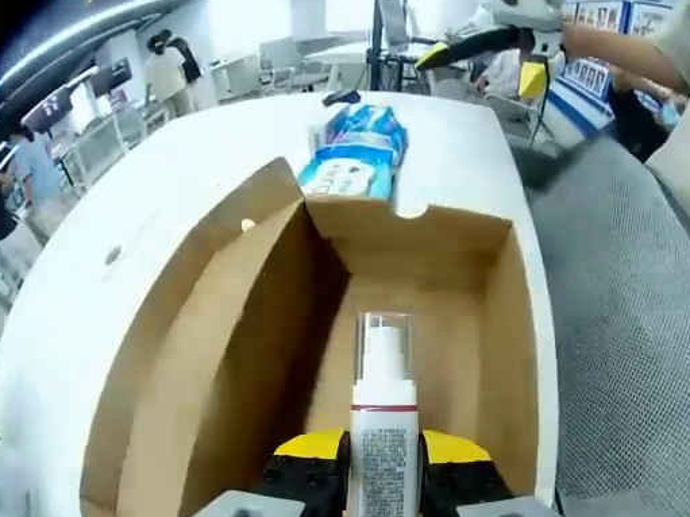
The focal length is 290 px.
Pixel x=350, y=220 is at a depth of 21.1 centimeters.
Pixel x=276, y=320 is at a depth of 17.7 centimeters.
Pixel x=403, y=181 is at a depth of 37.3 centimeters.
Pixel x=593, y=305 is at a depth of 19.9 centimeters.
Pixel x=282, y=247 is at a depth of 18.5 centimeters.
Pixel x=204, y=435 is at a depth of 10.6 centimeters.
